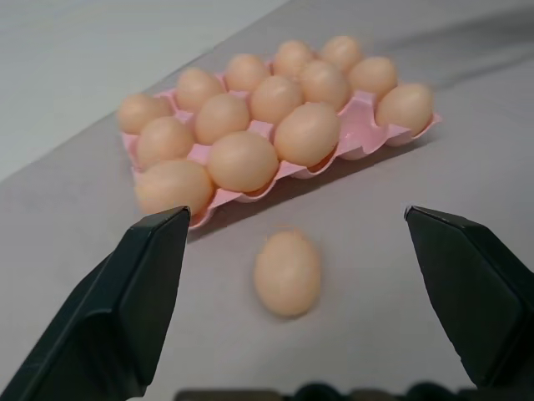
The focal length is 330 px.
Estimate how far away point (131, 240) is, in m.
0.074
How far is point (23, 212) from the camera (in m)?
0.236
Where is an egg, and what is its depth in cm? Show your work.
Position in the image: (288, 262)
Edges: (287, 230), (287, 317)
Size in the image = 317 - 230 = 87 px
Physical size ≈ 4.5 cm
Depth = focal length × physical size / size in the image = 330 × 4.5 / 87 = 17.1 cm
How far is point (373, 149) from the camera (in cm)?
23.8
